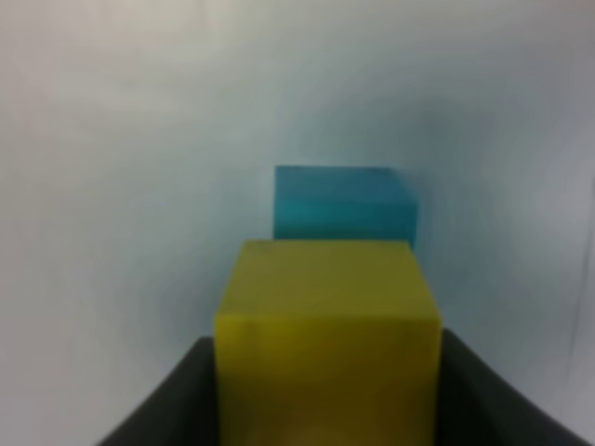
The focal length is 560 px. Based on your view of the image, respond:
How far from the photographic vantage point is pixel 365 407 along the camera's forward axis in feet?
0.362

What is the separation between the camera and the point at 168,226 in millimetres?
191

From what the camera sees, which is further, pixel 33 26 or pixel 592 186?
pixel 592 186

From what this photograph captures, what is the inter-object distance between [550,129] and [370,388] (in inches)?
5.00

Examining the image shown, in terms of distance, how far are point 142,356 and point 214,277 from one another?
0.041 m

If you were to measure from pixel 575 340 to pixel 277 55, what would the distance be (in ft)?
0.509

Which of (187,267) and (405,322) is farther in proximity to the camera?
(187,267)

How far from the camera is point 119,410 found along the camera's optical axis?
11.3 centimetres

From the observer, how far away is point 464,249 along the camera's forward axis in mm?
202

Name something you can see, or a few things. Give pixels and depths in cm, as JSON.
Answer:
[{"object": "yellow block", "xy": [327, 335], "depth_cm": 10.7}]

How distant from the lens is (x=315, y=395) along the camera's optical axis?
0.360ft

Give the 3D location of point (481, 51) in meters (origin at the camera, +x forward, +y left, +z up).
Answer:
(0.181, -0.060, 0.056)

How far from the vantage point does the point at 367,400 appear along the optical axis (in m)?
0.110

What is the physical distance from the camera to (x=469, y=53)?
181mm

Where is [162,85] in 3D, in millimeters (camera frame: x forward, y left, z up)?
(176, 42, 44)

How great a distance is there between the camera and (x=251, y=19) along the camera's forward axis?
172mm
